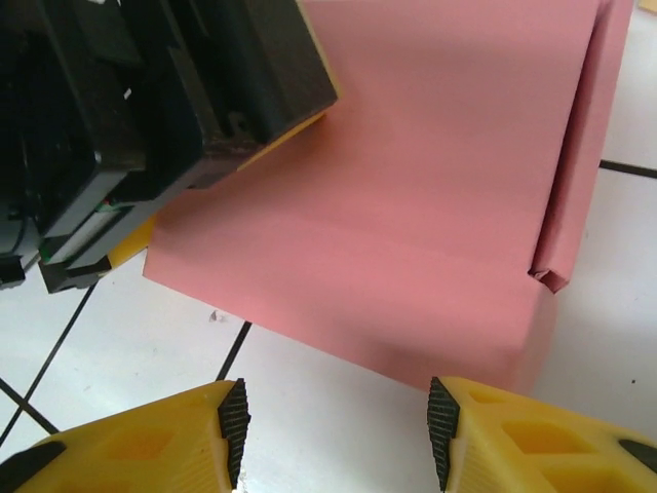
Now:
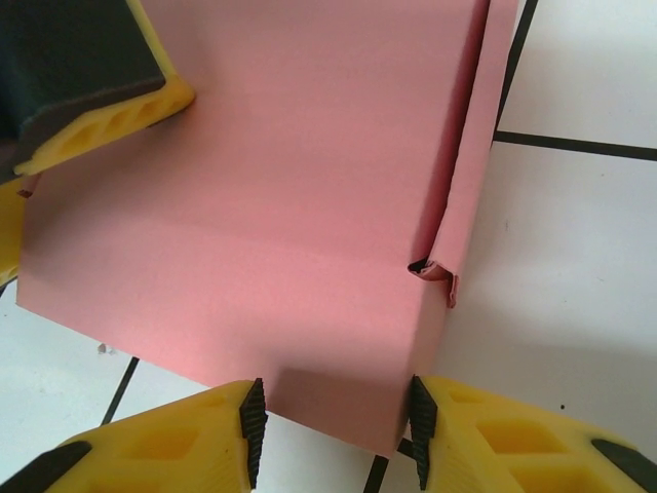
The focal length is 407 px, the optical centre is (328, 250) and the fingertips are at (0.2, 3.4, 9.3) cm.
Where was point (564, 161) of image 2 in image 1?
[633, 185]
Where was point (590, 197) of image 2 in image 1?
[656, 216]
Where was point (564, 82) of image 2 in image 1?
[638, 118]
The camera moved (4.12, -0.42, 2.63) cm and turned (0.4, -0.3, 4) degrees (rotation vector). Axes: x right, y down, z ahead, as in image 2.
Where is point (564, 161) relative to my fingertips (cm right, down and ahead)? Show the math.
Same point in image 1: (633, 185)
Lens distortion: small
Corrected for the turn = (633, 185) rotated by (-0.4, 0.3, -4) degrees = (631, 166)
Shift in x = 631 - 564 = 67 px
Pixels from centre = 631 - 328 = 303 px
Depth = (focal length * move right - pixels from centre * move ahead) / shift = (407 * 4.12 - 303 * 2.63) / 67 = (1676.84 - 796.89) / 67 = 879.95 / 67 = 13.1 cm
Right of the camera = (x - centre x) * depth / focal length = (564 - 328) * 13.1 / 407 = 7.6 cm
Down from the camera = (y - centre y) * depth / focal length = (161 - 250) * 13.1 / 407 = -2.9 cm
From the fingertips = (right, down, depth) - fingertips = (7.6, -2.9, 13.1) - (0.2, 3.4, 9.3) = (7.4, -6.3, 3.8) cm
Between the fingers? no
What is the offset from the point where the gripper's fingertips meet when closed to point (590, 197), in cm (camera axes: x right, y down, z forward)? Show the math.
Same point in image 1: (656, 216)
Lens distortion: small
Corrected for the turn = (656, 216) rotated by (-0.4, 0.3, -4) degrees = (656, 196)
Shift in x = 656 - 590 = 66 px
Pixels from centre = 656 - 328 = 328 px
Depth = (focal length * move right - pixels from centre * move ahead) / shift = (407 * 4.12 - 328 * 2.63) / 66 = (1676.84 - 862.64) / 66 = 814.2 / 66 = 12.3 cm
Right of the camera = (x - centre x) * depth / focal length = (590 - 328) * 12.3 / 407 = 7.9 cm
Down from the camera = (y - centre y) * depth / focal length = (197 - 250) * 12.3 / 407 = -1.6 cm
From the fingertips = (right, down, depth) - fingertips = (7.9, -1.6, 12.3) - (0.2, 3.4, 9.3) = (7.7, -5.0, 3.0) cm
Between the fingers? no
